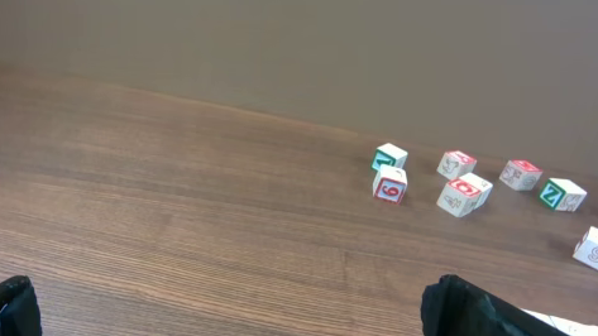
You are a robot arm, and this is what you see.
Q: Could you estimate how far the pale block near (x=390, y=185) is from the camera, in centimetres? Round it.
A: Approximately 46cm.
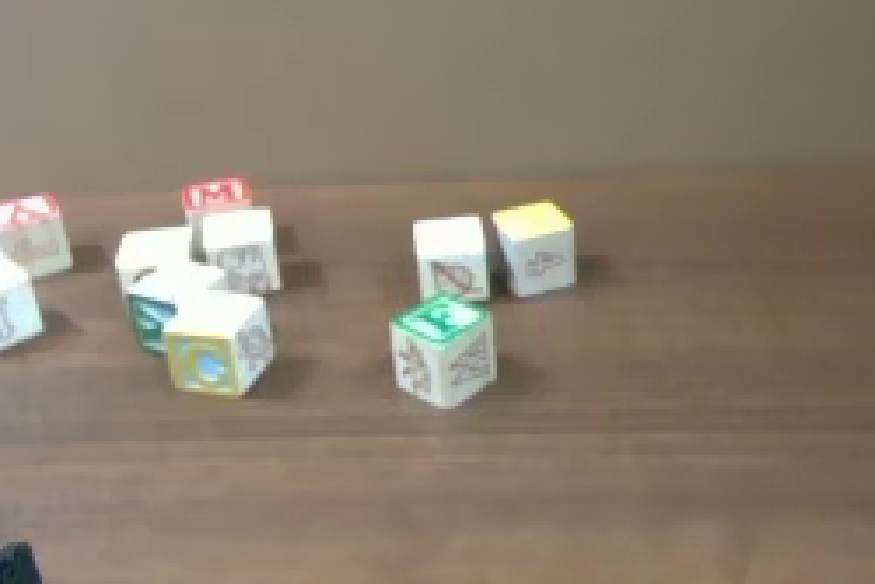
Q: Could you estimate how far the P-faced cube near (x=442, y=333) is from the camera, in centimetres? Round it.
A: Approximately 43cm.
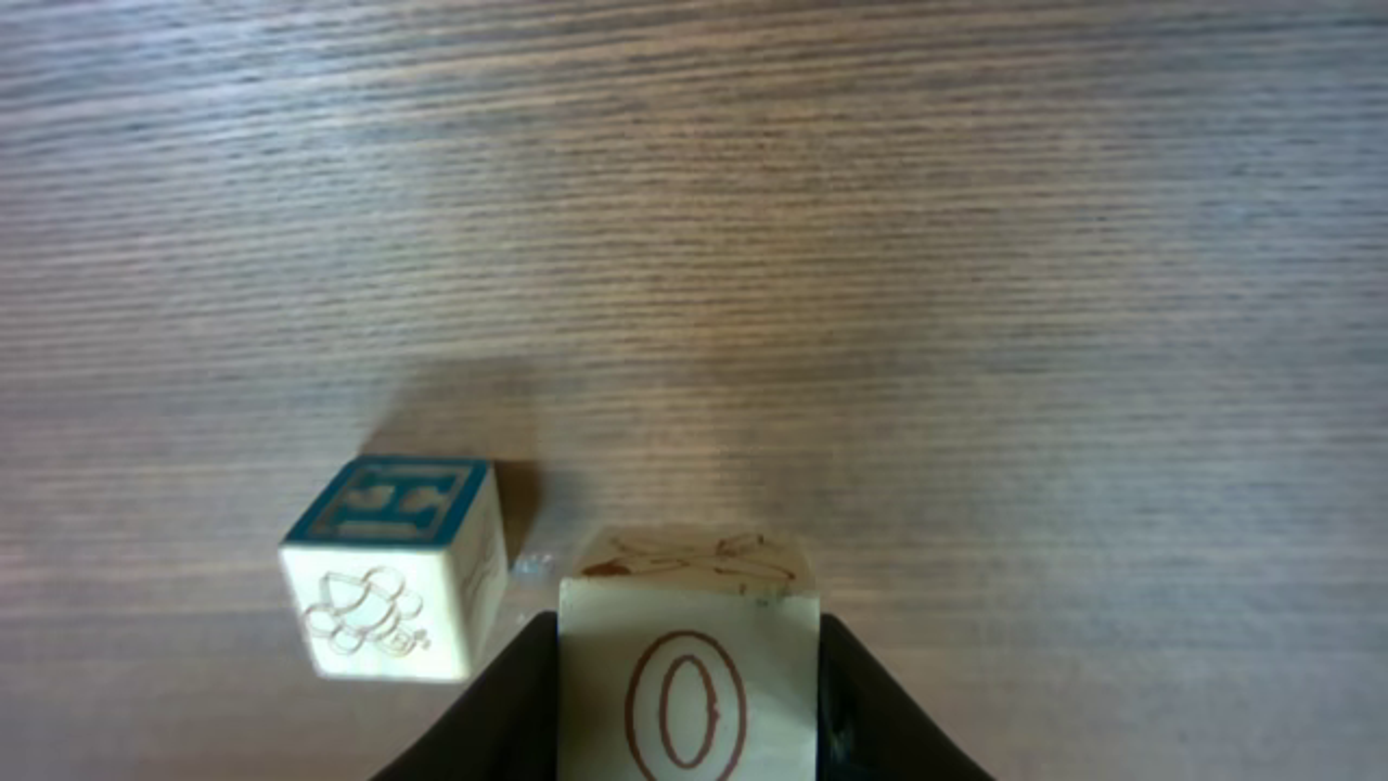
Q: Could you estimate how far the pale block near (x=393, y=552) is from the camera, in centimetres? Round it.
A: Approximately 12cm.
